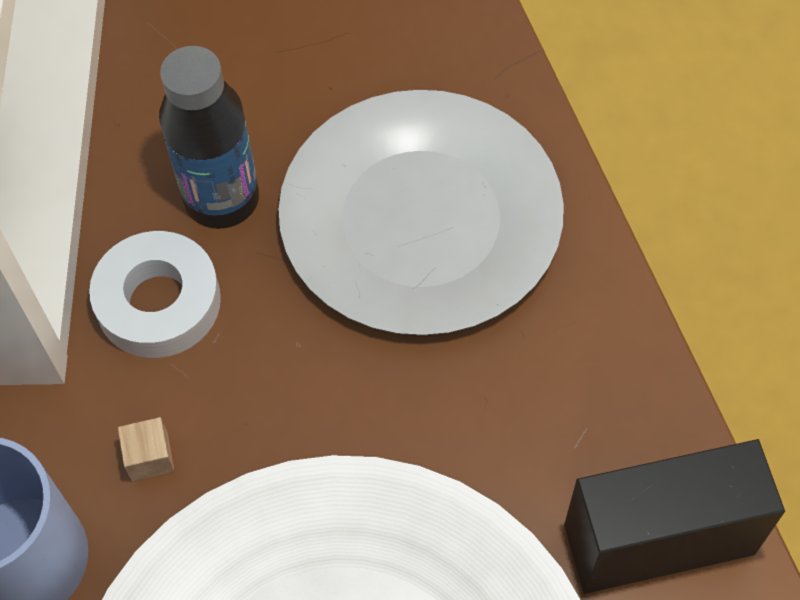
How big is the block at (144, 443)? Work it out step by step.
Physical size: about 2.9 cm
Opposite edges: (139, 422), (152, 476)
Apparent size = sqrt((152 - 139)^2 + (476 - 422)^2) = 56 px
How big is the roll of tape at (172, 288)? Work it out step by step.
Physical size: about 6.7 cm
Opposite edges: (95, 314), (215, 274)
Apparent size = sqrt((215 - 95)^2 + (314 - 274)^2) = 126 px
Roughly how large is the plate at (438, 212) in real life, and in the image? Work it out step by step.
Physical size: about 15.7 cm
Opposite edges: (279, 205), (562, 218)
Apparent size = sqrt((562 - 279)^2 + (218 - 205)^2) = 283 px
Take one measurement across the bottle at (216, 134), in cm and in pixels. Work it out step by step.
Physical size: about 4.2 cm
Opposite edges: (167, 147), (246, 127)
Apparent size = sqrt((246 - 167)^2 + (147 - 127)^2) = 81 px
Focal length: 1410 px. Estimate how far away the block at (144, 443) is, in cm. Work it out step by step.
Depth = focal length * physical size / apparent size = 1410 * 2.9 / 56 = 73.0 cm
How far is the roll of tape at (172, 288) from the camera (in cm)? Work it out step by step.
Depth = focal length * physical size / apparent size = 1410 * 6.7 / 126 = 75.0 cm
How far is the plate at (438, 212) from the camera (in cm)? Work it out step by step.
Depth = focal length * physical size / apparent size = 1410 * 15.7 / 283 = 78.2 cm
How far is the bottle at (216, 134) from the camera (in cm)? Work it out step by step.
Depth = focal length * physical size / apparent size = 1410 * 4.2 / 81 = 73.1 cm
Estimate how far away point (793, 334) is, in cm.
156.6
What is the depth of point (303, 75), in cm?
84.4
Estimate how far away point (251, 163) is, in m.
0.771
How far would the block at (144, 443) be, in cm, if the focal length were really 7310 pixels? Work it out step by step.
Depth = focal length * physical size / apparent size = 7310 * 2.9 / 56 = 378.6 cm
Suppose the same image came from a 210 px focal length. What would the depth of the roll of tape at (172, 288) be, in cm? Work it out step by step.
Depth = focal length * physical size / apparent size = 210 * 6.7 / 126 = 11.2 cm
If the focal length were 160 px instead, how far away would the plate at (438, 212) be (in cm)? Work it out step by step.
Depth = focal length * physical size / apparent size = 160 * 15.7 / 283 = 8.9 cm
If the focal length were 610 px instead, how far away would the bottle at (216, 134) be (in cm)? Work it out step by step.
Depth = focal length * physical size / apparent size = 610 * 4.2 / 81 = 31.6 cm
